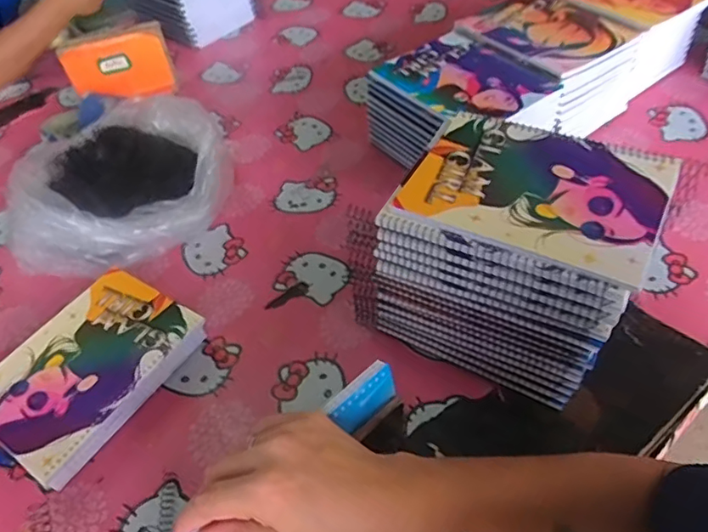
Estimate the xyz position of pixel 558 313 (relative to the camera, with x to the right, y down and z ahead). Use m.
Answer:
(0.158, 0.036, 0.425)

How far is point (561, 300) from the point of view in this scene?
41.7cm

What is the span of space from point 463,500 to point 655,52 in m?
0.771

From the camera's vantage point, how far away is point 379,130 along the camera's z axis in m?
0.769

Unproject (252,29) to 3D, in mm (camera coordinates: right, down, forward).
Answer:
(-205, -477, 1110)

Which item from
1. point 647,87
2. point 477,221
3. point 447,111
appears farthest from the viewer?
point 647,87

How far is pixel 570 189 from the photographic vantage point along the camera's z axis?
1.488 feet

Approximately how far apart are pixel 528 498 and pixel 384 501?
0.351 feet

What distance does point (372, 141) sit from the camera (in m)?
0.802

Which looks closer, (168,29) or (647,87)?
(647,87)

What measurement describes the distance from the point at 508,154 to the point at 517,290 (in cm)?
13.2

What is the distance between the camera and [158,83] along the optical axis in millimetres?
955

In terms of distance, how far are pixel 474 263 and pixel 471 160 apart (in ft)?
0.354

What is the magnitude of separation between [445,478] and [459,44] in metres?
0.606

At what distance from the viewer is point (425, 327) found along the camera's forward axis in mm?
538

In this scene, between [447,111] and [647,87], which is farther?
[647,87]

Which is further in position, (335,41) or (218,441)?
(335,41)

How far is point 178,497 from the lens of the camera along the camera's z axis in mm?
497

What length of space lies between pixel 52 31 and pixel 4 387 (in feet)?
2.550

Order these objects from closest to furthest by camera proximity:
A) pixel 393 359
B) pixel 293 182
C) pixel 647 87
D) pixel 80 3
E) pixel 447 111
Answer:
pixel 393 359
pixel 447 111
pixel 293 182
pixel 647 87
pixel 80 3

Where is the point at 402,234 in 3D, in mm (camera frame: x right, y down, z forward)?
(40, -26, 456)

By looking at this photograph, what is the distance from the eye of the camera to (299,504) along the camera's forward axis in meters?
0.300

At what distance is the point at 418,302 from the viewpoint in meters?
0.513
